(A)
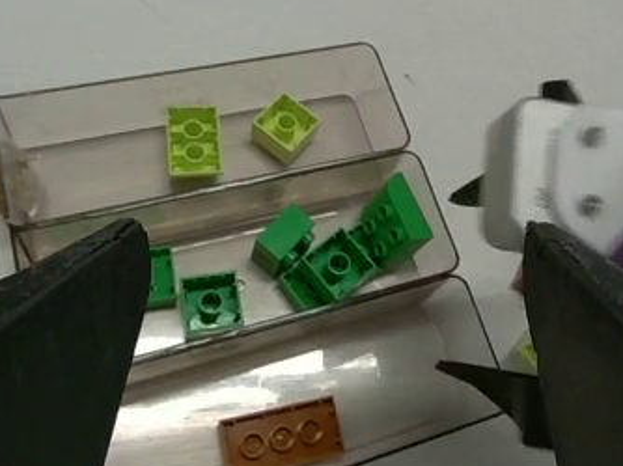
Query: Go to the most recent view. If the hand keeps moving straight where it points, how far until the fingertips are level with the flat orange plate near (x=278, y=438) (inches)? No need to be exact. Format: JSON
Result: {"value_in": 2}
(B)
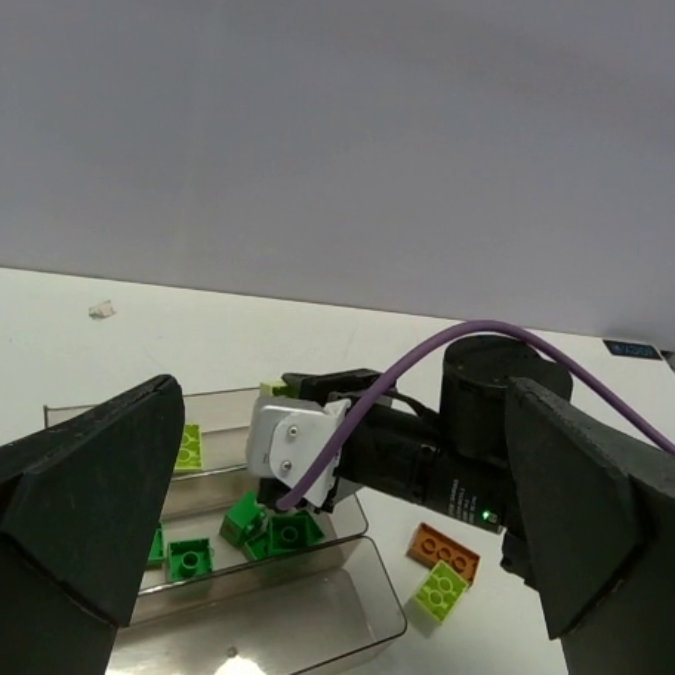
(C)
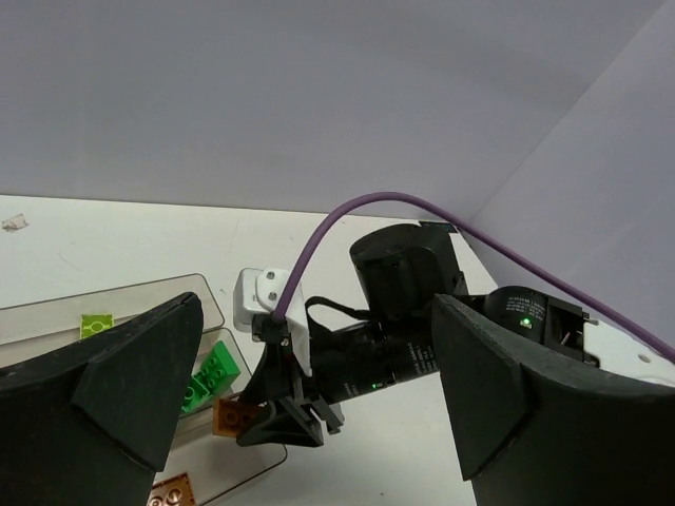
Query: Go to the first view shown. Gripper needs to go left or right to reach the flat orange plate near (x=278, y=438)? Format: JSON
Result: {"value": "left"}
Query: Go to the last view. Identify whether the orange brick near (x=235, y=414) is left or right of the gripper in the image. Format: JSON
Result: {"value": "left"}
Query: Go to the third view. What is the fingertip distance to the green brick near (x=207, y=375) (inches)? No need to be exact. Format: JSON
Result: {"value_in": 14}
